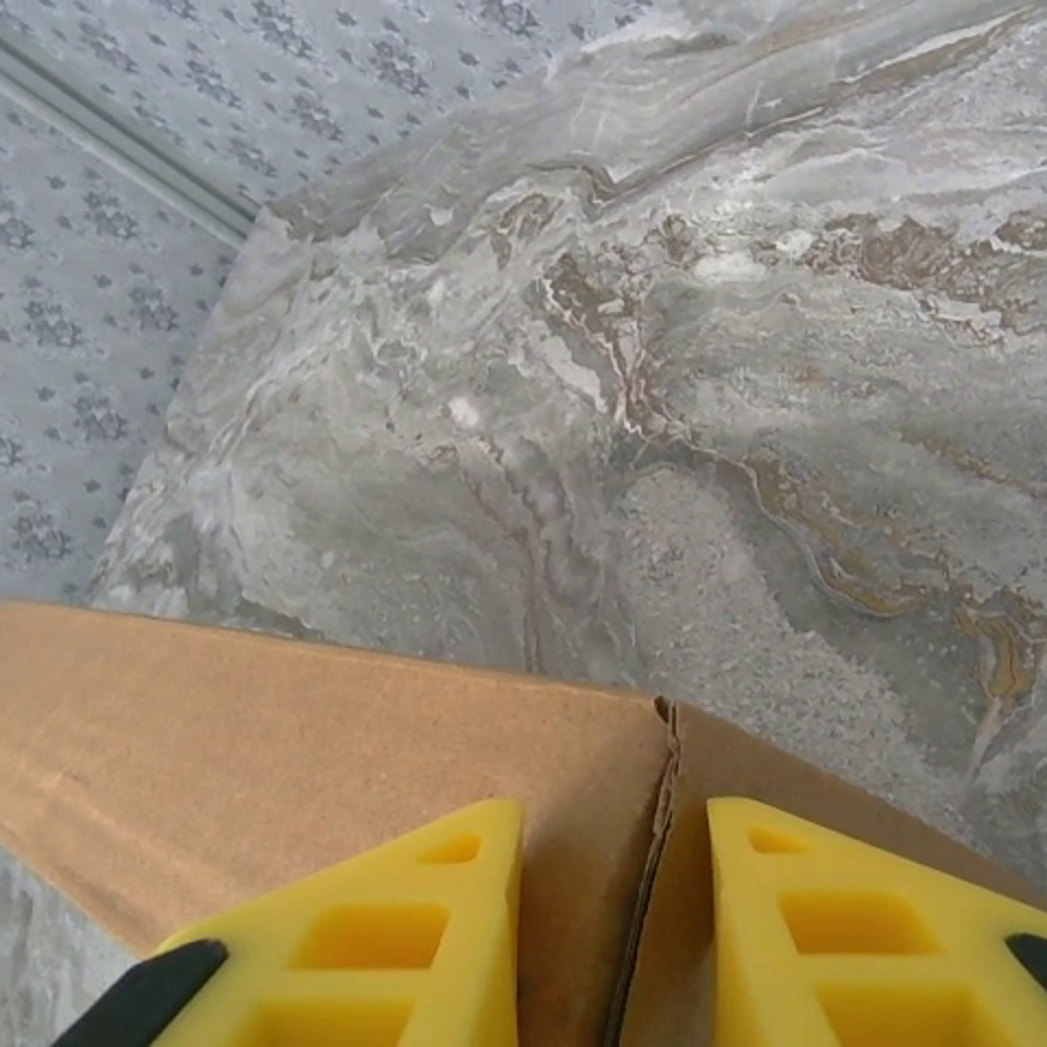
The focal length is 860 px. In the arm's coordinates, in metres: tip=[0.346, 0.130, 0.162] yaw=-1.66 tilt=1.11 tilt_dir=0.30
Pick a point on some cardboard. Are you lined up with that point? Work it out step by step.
Cardboard: pixel (175, 768)
Spot straight below the gripper: (616, 847)
Offset right in the image: about -0.096 m
Offset up in the image: about 0.023 m
Image right, in the arm's axes = (cos(yaw), sin(yaw)) = (cos(-1.66), sin(-1.66)) = (-0.089, -0.996)
Image up, in the arm's axes = (-sin(yaw), cos(yaw)) = (0.996, -0.089)
Move = offset right * image right + offset up * image up = -0.096 * (-0.089, -0.996) + 0.023 * (0.996, -0.089) = (0.031, 0.094) m
New position = tip + move = (0.346, 0.130) + (0.031, 0.094) = (0.377, 0.224) m
Distance to move = sqrt(0.031^2 + 0.094^2) = 0.099 m
Lined up (within 0.02 m)? 0.099 >= 0.02, so no
